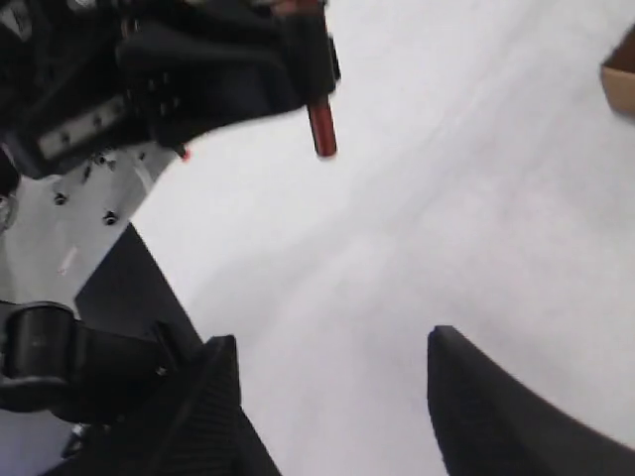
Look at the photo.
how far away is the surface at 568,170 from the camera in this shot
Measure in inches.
around 14.2 in
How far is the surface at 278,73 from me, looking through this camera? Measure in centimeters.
around 16.8 cm
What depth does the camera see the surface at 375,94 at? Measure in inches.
around 20.1 in
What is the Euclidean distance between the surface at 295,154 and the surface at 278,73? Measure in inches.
around 15.4 in
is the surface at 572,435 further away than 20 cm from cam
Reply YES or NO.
NO
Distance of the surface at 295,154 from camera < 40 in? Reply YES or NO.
YES
